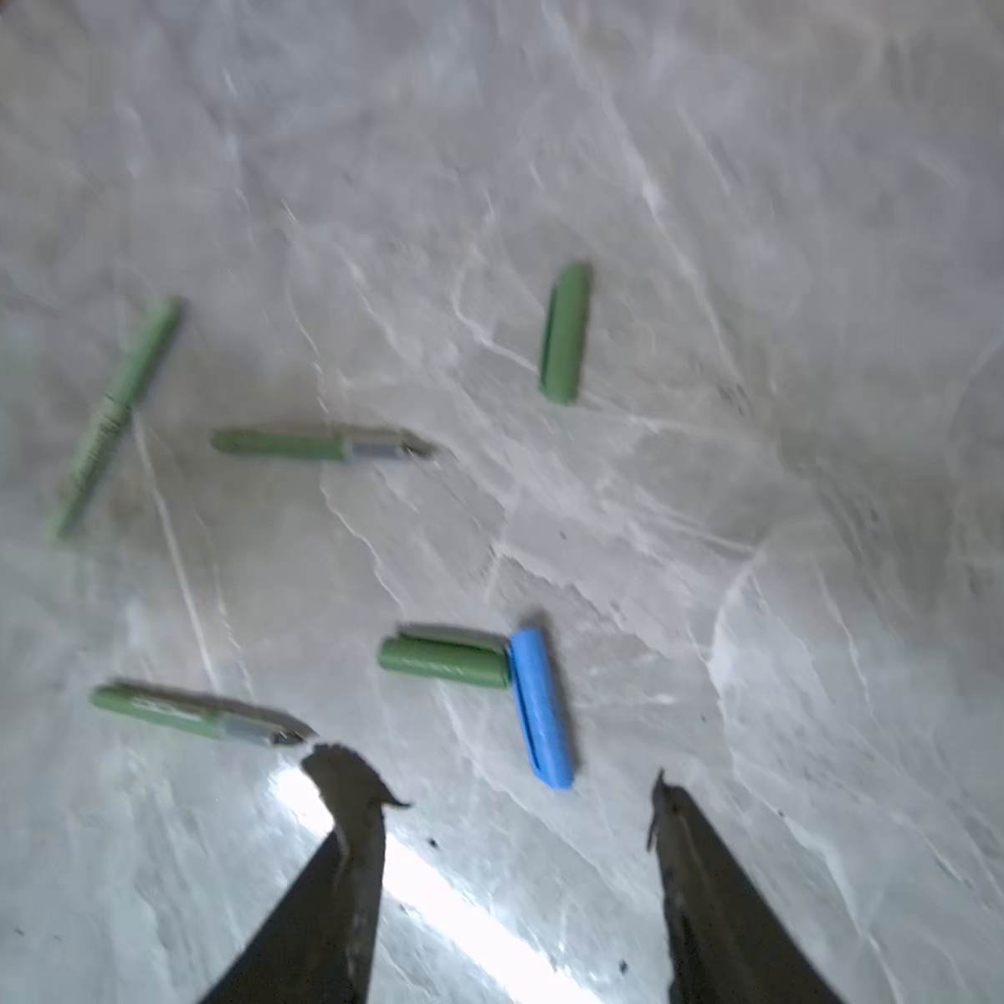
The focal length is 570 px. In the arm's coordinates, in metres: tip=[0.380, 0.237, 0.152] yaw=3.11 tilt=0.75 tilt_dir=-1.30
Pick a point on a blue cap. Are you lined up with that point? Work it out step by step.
Blue cap: at (542, 695)
Going straight down, the gripper lands at: (601, 722)
Error right in the image ≈ -0.021 m
Error up in the image ≈ 0.009 m
Image right, in the arm's axes = (cos(yaw), sin(yaw)) = (cos(3.11), sin(3.11)) = (-1.000, 0.032)
Image up, in the arm's axes = (-sin(yaw), cos(yaw)) = (-0.032, -1.000)
Move = error right * image right + error up * image up = -0.021 * (-1.000, 0.032) + 0.009 * (-0.032, -1.000) = (0.021, -0.010) m
New position = tip + move = (0.380, 0.237) + (0.021, -0.010) = (0.401, 0.227) m
Length of the move = sqrt(0.021^2 + (-0.010)^2) = 0.023 m
Lined up (within 0.02 m)? 0.023 >= 0.02, so no
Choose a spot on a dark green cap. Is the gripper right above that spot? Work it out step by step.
Dark green cap: at (446, 662)
Going straight down, the gripper lands at: (601, 722)
Error right in the image ≈ -0.062 m
Error up in the image ≈ 0.021 m
Image right, in the arm's axes = (cos(yaw), sin(yaw)) = (cos(3.11), sin(3.11)) = (-1.000, 0.032)
Image up, in the arm's axes = (-sin(yaw), cos(yaw)) = (-0.032, -1.000)
Move = error right * image right + error up * image up = -0.062 * (-1.000, 0.032) + 0.021 * (-0.032, -1.000) = (0.061, -0.023) m
New position = tip + move = (0.380, 0.237) + (0.061, -0.023) = (0.441, 0.214) m
Length of the move = sqrt(0.061^2 + (-0.023)^2) = 0.065 m
Lined up (within 0.02 m)? 0.065 >= 0.02, so no
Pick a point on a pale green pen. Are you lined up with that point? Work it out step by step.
Pale green pen: at (120, 408)
Going straight down, the gripper lands at: (601, 722)
Error right in the image ≈ -0.261 m
Error up in the image ≈ 0.150 m
Image right, in the arm's axes = (cos(yaw), sin(yaw)) = (cos(3.11), sin(3.11)) = (-1.000, 0.032)
Image up, in the arm's axes = (-sin(yaw), cos(yaw)) = (-0.032, -1.000)
Move = error right * image right + error up * image up = -0.261 * (-1.000, 0.032) + 0.150 * (-0.032, -1.000) = (0.256, -0.158) m
New position = tip + move = (0.380, 0.237) + (0.256, -0.158) = (0.636, 0.079) m
Length of the move = sqrt(0.256^2 + (-0.158)^2) = 0.301 m
Lined up (within 0.02 m)? 0.301 >= 0.02, so no
